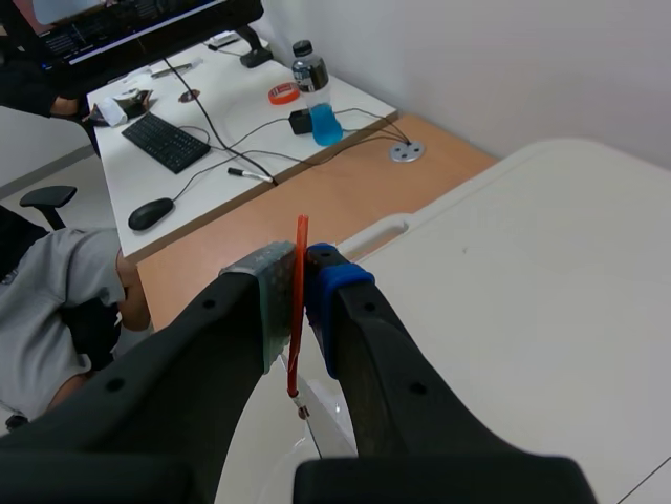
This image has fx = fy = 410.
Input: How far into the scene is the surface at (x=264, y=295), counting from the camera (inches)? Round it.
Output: 4
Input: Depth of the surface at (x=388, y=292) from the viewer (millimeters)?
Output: 370
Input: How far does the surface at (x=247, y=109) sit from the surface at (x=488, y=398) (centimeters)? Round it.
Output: 108
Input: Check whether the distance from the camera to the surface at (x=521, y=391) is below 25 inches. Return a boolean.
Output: True
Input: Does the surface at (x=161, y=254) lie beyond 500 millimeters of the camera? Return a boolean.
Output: True
